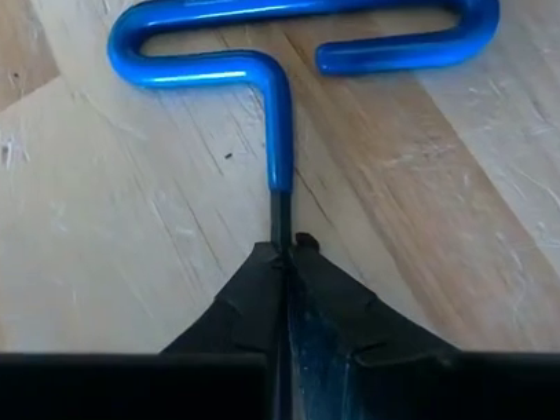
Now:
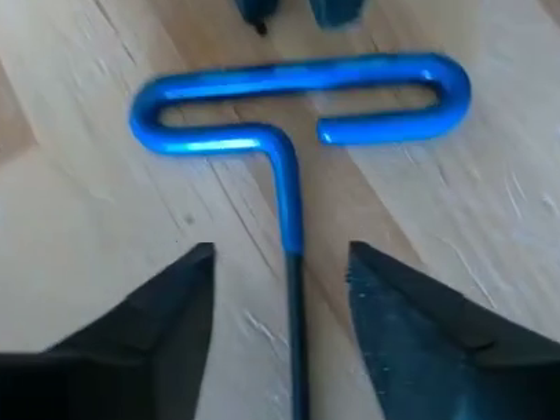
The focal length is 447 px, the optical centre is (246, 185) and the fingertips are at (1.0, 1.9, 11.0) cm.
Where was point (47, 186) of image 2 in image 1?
[68, 118]
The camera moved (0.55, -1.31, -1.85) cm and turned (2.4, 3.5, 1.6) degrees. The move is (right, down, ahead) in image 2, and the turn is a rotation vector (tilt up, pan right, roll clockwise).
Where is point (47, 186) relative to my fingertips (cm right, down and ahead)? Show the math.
Match in image 1: (68, 118)
Lens distortion: small
With the camera's turn undone = (68, 118) rotated by (-2.4, -3.5, -1.6) degrees = (35, 141)
Shift in y = 141 − 186 = -45 px
Pixels from centre = 141 − 185 = -44 px
Depth = (focal length × move down − pixels from centre × move ahead) ÷ shift = (447 × (-1.31) − (-44) × (-1.85)) ÷ (-45) = (-585.57 − 81.4) ÷ (-45) = -666.97 ÷ (-45) = 14.8 cm
Right of the camera = (x − centre x) × depth ÷ focal length = (47 − 246) × 14.8 ÷ 447 = -6.6 cm
Down from the camera = (y − centre y) × depth ÷ focal length = (186 − 185) × 14.8 ÷ 447 = 0.0 cm
From the fingertips = (right, down, depth) − fingertips = (-6.6, 0.0, 14.8) − (1.0, 1.9, 11.0) = (-7.6, -1.9, 3.8) cm
If I closed now, would that point be between the fingertips? no
